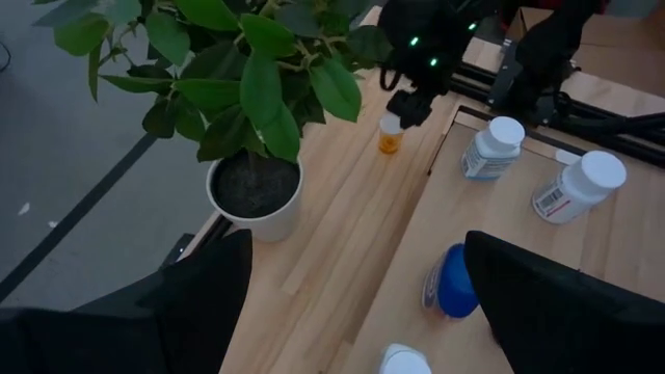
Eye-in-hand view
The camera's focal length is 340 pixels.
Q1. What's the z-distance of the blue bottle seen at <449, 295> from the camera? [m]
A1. 0.296 m

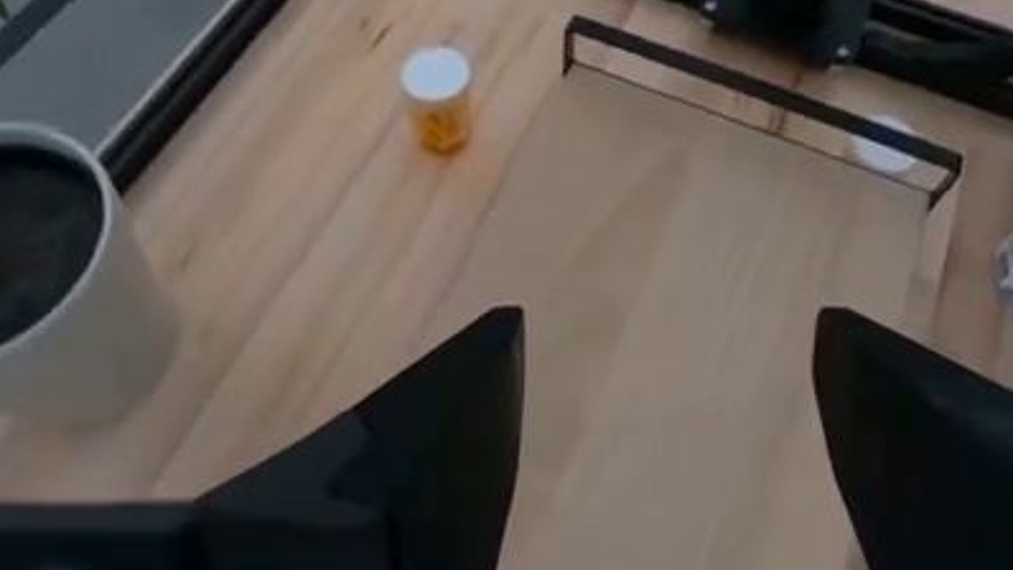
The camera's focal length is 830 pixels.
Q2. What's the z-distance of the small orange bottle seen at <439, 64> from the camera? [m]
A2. 0.538 m

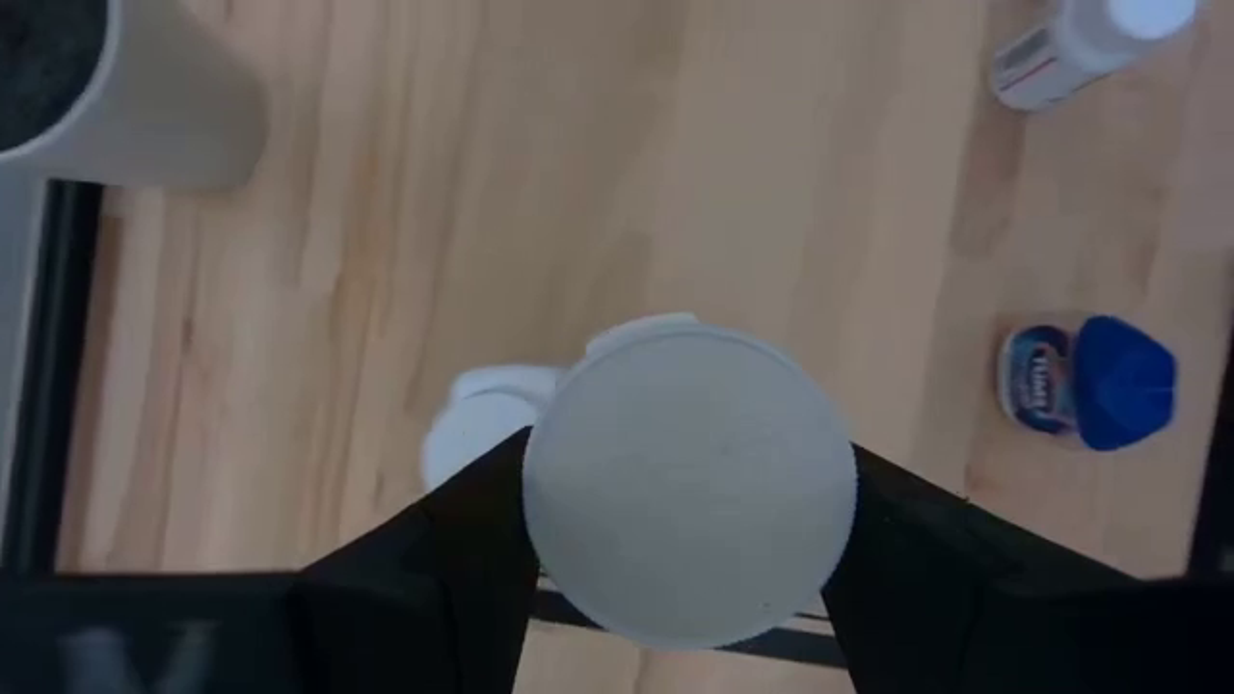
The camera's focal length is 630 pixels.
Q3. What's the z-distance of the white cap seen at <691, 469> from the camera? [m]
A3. 0.080 m

